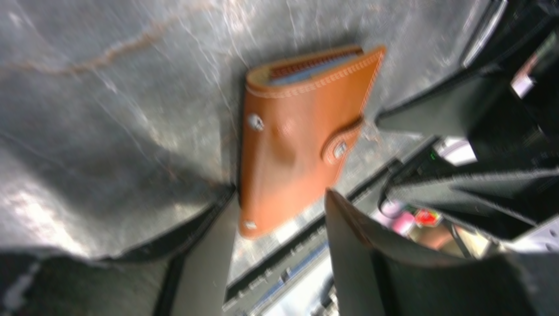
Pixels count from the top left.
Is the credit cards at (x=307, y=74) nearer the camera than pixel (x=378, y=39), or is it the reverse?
The credit cards at (x=307, y=74).
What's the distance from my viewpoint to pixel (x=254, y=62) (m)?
0.105 m.
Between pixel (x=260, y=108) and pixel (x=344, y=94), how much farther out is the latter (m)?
0.026 m.
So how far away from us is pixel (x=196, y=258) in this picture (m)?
0.074 m.
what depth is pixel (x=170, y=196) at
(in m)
0.118 m.
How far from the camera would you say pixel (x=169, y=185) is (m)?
0.114 m.
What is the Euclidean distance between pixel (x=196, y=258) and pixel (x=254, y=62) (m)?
0.070 m.
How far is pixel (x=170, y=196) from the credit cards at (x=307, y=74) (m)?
0.075 m.
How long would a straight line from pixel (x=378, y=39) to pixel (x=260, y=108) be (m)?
0.093 m.
